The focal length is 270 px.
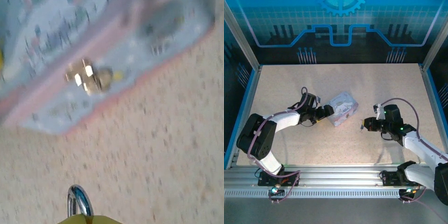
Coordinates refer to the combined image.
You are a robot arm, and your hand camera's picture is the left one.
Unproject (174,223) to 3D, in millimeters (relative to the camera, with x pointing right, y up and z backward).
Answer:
(43, -76, -183)

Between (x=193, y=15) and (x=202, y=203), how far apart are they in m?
0.121

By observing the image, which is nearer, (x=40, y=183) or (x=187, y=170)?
(x=187, y=170)

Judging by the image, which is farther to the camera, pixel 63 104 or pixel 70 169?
pixel 70 169

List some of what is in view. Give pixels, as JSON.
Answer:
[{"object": "padlock", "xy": [84, 200]}]

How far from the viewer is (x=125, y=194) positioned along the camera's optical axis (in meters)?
0.209

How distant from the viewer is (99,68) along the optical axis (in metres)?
0.188

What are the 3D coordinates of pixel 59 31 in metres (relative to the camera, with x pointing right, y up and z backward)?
(-0.036, 0.055, -0.185)

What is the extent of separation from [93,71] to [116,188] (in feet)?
0.312

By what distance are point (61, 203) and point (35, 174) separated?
48 millimetres

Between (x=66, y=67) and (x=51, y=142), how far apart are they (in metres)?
0.116

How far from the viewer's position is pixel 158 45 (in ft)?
0.631

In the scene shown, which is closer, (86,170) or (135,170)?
(135,170)

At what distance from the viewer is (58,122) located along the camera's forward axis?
23.4 centimetres

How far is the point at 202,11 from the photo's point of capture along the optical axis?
0.183m

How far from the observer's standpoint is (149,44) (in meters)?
0.187

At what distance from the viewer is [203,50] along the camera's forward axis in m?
0.203

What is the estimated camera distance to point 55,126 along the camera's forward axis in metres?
0.240
